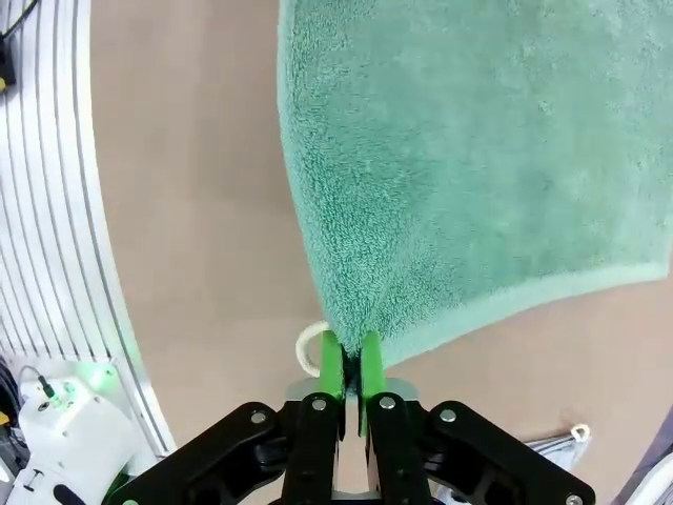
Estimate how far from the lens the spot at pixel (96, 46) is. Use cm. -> 18.9
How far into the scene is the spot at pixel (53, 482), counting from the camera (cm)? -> 30.0
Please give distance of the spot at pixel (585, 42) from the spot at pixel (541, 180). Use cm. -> 9.8
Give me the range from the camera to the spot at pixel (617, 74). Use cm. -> 18.4
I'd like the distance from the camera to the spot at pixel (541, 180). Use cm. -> 21.1
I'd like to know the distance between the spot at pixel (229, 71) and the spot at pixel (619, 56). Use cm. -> 25.4
